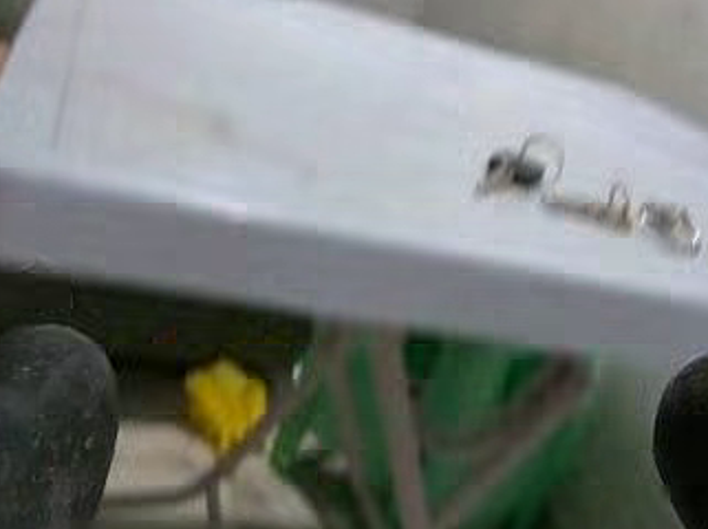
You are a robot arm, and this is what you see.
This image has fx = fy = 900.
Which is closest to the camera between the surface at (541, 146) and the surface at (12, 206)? the surface at (12, 206)
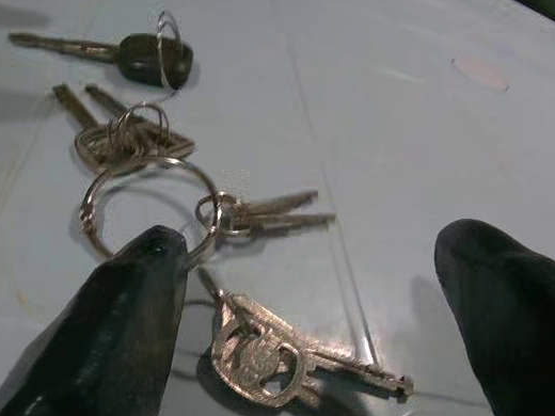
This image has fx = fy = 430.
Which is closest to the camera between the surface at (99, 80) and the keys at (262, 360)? the keys at (262, 360)
